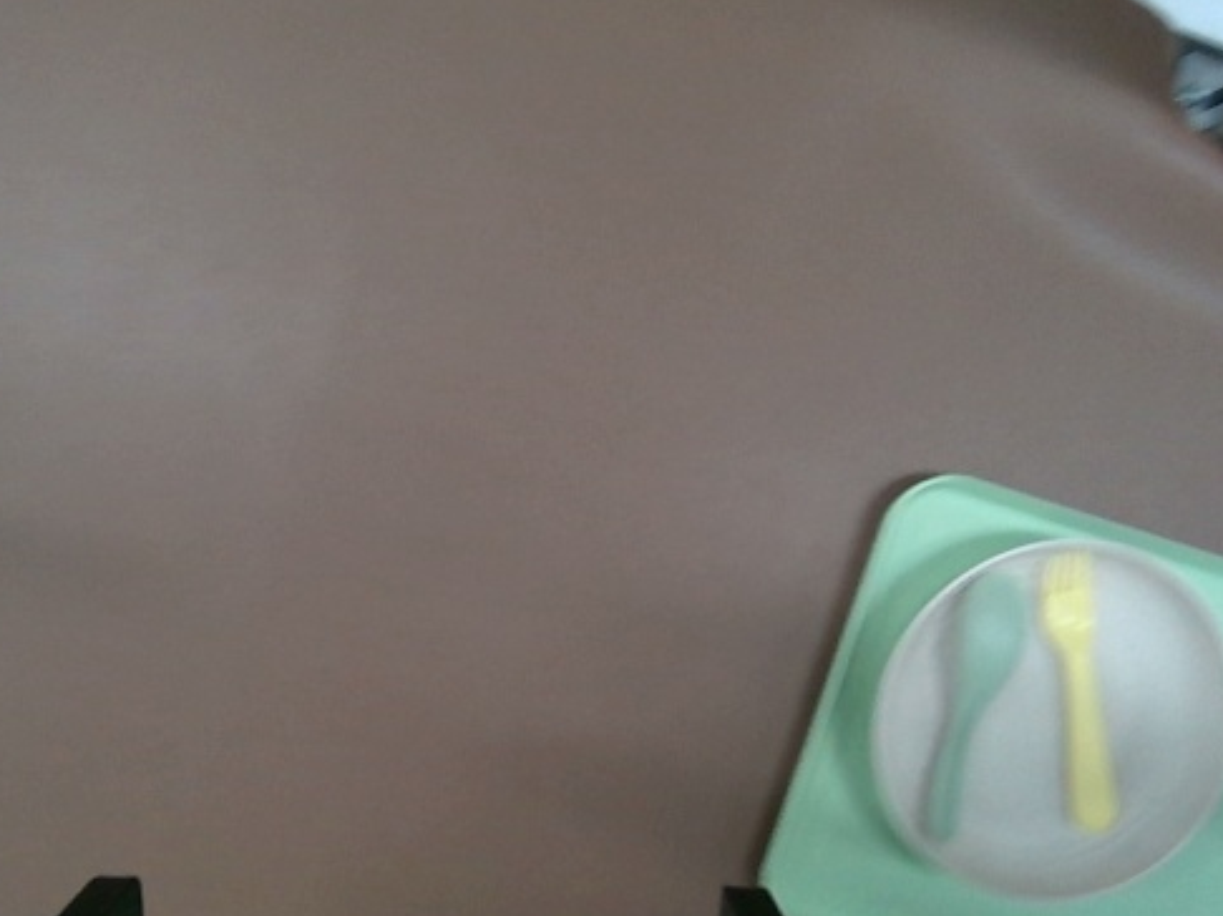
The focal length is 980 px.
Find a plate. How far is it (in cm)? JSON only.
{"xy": [1168, 685], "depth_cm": 51.9}
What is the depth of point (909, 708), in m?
0.523
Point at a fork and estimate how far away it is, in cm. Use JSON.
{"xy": [1078, 713], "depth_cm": 51.7}
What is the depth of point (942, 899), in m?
0.543
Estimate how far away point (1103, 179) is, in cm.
51.2
